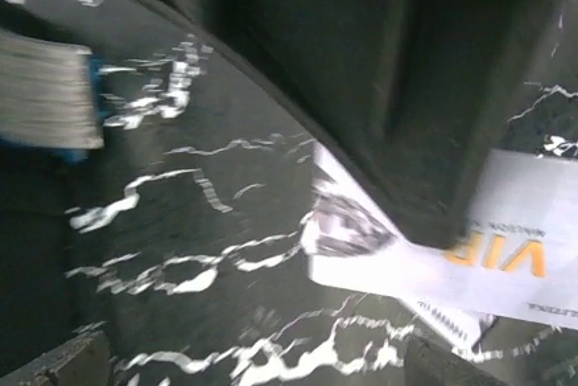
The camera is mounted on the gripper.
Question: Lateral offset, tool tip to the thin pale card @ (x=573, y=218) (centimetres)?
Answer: It's 7.4 centimetres to the right.

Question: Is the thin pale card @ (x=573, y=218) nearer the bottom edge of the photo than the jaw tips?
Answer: No.

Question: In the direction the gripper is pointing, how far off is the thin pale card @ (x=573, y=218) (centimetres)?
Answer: 1.3 centimetres ahead.

